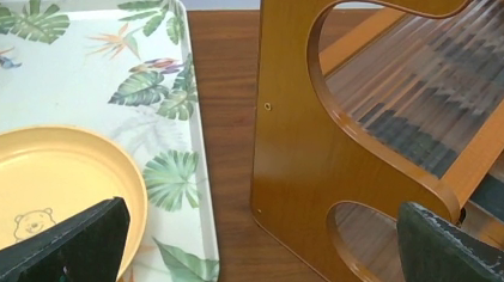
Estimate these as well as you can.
Distance of the yellow plate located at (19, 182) from the gripper fingertips? -> 36.3 cm
